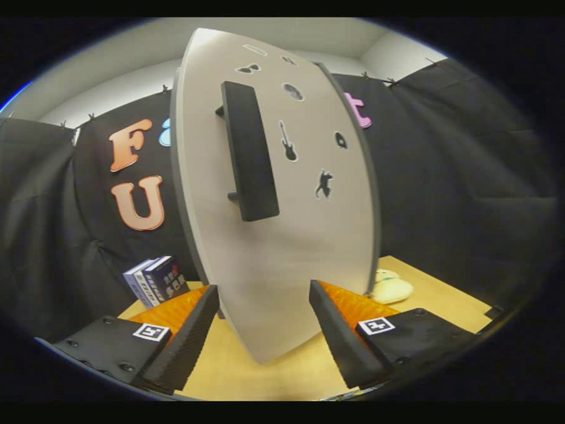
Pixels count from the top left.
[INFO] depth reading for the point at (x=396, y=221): 97.9 centimeters
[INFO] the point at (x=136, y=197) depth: 82.4 centimeters
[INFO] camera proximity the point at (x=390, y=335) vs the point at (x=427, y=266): the point at (x=390, y=335)
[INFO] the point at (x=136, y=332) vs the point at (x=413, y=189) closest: the point at (x=136, y=332)
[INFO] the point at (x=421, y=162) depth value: 93.3 centimeters
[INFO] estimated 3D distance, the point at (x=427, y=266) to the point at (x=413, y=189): 53.3 centimeters
